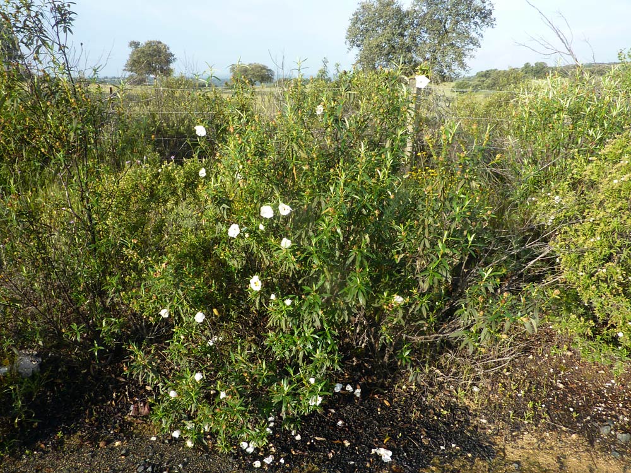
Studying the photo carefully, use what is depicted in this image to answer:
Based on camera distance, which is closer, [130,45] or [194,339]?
[194,339]

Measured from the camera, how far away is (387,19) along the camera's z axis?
68.9ft

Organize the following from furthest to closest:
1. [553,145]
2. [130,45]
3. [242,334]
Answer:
[130,45] → [553,145] → [242,334]

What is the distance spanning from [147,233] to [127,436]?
3.71 feet

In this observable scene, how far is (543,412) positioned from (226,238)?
207 centimetres

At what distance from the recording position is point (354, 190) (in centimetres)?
199

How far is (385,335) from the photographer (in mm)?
2355

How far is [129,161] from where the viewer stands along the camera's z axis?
2.90m

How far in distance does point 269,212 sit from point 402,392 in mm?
1431

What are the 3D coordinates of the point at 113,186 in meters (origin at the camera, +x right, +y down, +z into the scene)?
(-1.17, -0.29, 2.51)

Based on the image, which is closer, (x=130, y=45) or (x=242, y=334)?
(x=242, y=334)

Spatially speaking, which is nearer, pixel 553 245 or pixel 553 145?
pixel 553 245

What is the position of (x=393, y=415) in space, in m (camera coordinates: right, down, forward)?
(0.44, 1.02, 2.46)

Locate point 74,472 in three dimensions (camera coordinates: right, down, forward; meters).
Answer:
(-1.12, 1.09, 2.01)

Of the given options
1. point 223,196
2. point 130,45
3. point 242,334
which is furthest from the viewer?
point 130,45

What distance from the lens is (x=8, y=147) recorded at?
2186mm

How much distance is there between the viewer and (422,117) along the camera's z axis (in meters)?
2.54

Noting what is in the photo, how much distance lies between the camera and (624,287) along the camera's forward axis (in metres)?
2.41

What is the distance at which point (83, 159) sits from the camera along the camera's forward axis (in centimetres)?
247

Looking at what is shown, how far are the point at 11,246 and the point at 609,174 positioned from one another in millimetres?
3235

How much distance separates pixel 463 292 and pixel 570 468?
1.02m

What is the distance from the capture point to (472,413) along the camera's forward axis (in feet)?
8.20

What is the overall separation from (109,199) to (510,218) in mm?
2608
